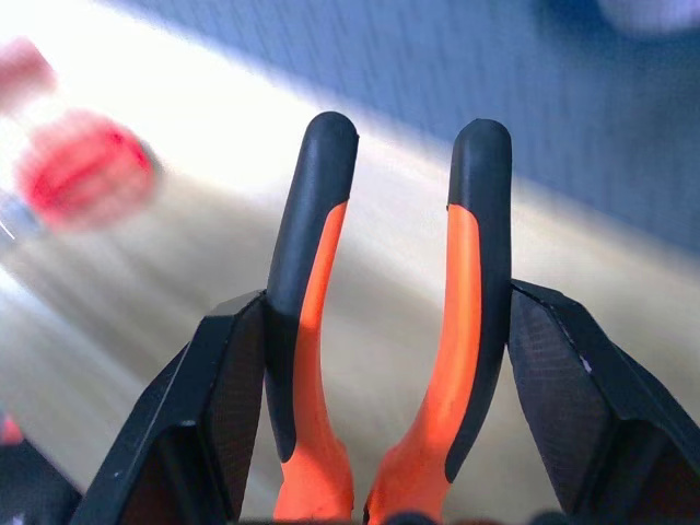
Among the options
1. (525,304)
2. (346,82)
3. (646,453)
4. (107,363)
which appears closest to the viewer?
(646,453)

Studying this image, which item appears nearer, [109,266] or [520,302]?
[520,302]

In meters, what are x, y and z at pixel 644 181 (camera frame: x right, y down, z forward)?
(0.162, -0.044, 0.229)

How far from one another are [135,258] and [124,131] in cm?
12.2

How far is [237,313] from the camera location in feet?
0.267

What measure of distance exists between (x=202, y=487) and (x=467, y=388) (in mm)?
53

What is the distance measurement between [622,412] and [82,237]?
0.311 meters

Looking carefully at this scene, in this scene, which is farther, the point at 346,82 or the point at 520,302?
the point at 346,82

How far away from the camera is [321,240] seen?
0.091m

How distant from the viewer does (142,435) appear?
0.061 m

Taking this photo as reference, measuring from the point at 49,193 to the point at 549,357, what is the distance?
0.344 meters

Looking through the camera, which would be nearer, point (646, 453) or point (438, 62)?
point (646, 453)

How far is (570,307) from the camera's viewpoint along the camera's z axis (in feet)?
0.258

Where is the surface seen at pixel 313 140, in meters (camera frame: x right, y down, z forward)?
(-0.007, -0.027, 0.095)

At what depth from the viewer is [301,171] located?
95 mm

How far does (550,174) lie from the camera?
26.1cm

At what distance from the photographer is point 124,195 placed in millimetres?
301

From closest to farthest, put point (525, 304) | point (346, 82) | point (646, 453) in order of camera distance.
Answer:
point (646, 453)
point (525, 304)
point (346, 82)

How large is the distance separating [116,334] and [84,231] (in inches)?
3.29

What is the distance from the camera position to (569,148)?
240 mm

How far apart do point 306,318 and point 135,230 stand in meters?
0.238

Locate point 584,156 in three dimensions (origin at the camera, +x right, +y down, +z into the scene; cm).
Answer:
(13.4, -5.9, 23.9)

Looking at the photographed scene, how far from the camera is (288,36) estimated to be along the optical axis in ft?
0.973
